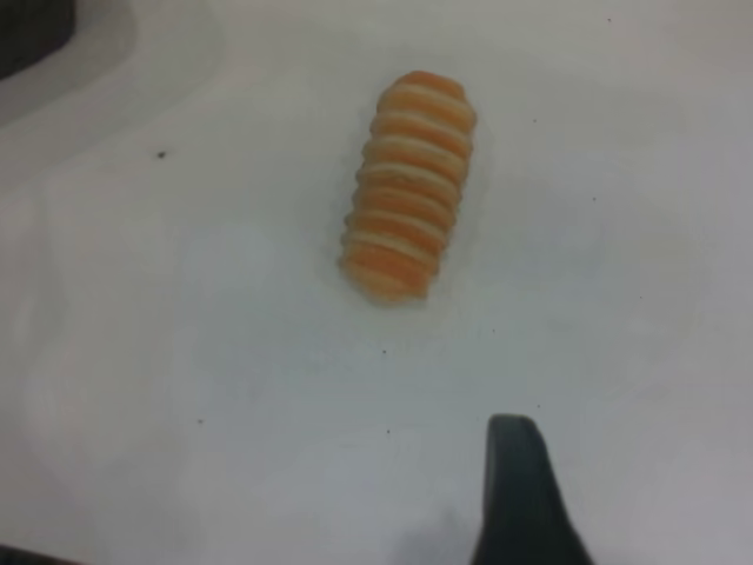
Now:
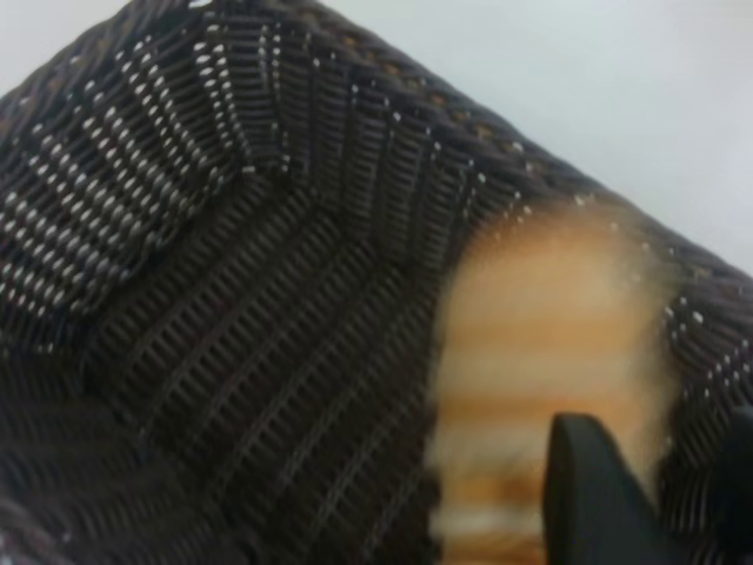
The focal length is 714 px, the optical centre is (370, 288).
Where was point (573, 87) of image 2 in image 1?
out of view
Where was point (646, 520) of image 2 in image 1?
on the gripper
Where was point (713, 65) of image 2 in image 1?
out of view
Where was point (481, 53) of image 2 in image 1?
out of view
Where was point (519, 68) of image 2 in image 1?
out of view
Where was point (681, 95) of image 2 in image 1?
out of view
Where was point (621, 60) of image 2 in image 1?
out of view
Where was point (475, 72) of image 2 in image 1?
out of view
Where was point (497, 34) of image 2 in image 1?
out of view
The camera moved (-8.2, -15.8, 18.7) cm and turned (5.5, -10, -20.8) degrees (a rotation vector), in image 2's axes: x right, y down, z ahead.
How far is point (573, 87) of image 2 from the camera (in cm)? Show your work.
In image 1: out of view, so can't triangulate
Depth by eye ≈ 37.8 cm
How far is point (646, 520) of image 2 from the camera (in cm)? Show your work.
In image 1: it moves with the camera, so can't triangulate
Depth by eye ≈ 9.2 cm
